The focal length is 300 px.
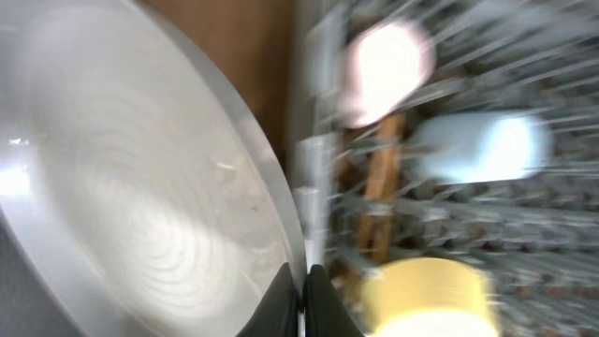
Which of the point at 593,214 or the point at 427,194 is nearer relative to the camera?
the point at 427,194

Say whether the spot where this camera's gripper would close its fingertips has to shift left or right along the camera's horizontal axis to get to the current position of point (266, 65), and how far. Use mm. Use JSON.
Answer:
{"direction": "left", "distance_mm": 32}

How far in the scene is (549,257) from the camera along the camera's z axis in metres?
0.373

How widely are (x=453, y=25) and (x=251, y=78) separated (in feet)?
0.734

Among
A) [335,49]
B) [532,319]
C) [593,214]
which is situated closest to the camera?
[335,49]

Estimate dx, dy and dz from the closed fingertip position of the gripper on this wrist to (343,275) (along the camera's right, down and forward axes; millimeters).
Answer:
(49, 79, 227)

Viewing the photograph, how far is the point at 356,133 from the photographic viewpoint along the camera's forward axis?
0.328 metres

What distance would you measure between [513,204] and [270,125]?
0.999 ft

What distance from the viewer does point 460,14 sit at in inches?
12.27

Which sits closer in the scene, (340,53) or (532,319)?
(340,53)

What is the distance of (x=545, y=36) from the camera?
1.028 feet

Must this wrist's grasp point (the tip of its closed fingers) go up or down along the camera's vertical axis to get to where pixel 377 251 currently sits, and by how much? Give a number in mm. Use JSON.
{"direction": "down", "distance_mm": 56}

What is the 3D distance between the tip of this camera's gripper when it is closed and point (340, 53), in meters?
0.190

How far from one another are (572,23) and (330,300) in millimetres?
386

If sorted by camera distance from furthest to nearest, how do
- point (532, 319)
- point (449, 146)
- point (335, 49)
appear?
point (532, 319)
point (449, 146)
point (335, 49)

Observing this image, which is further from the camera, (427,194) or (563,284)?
(563,284)

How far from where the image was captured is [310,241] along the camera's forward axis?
226 mm

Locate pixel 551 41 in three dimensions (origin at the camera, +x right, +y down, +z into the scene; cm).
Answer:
(26.5, -13.1, 31.3)

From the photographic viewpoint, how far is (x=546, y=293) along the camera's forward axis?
0.369 meters

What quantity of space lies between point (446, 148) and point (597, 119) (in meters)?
0.235

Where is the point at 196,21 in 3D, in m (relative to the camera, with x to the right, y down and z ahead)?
(-0.102, -0.148, 0.305)

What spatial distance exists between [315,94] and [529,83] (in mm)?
293

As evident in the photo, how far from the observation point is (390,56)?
231 millimetres

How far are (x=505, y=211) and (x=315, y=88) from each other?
0.288 m

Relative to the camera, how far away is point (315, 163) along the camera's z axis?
230mm

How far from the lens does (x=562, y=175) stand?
0.373 m

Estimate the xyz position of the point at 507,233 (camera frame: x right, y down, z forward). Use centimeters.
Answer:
(25.5, 8.0, 36.4)
